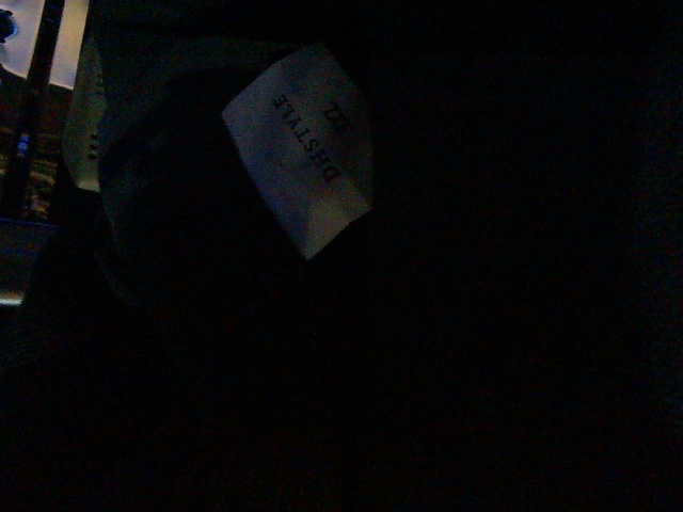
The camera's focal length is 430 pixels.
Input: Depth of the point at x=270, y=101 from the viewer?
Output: roughly 8.6 centimeters
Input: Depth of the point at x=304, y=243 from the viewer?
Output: roughly 8.3 centimeters
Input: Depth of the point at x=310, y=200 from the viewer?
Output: roughly 8.3 centimeters
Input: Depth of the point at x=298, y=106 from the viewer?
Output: roughly 8.5 centimeters
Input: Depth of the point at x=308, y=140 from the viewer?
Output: roughly 8.4 centimeters
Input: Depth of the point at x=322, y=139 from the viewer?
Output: roughly 8.3 centimeters
